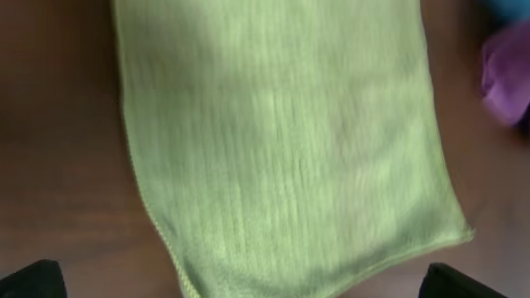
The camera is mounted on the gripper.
Relative to the gripper, the green cloth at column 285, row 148 is on the right.
Counting only the direction the gripper points, the green cloth is ahead of the jaw tips by 17 cm.
